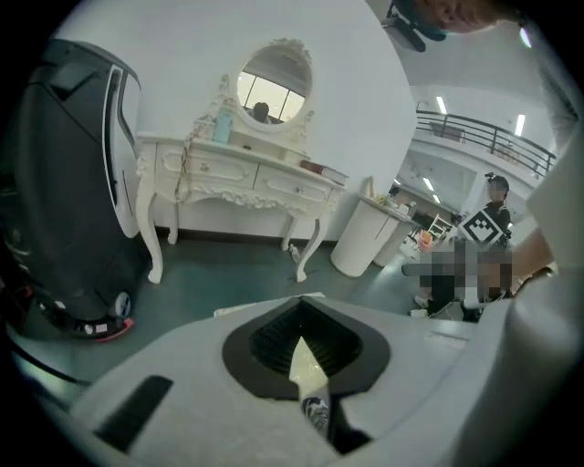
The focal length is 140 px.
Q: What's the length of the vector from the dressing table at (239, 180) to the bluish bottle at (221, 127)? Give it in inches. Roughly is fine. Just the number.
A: 11
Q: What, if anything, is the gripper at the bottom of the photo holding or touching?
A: It seems to be touching or holding a pale, pointed object with a dark patterned lower part, though it's unclear what the object is.
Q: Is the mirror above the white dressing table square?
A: No, it's oval.
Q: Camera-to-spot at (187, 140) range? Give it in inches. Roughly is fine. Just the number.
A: 13
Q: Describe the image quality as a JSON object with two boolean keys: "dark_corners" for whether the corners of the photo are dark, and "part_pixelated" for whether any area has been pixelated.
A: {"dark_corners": true, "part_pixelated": true}
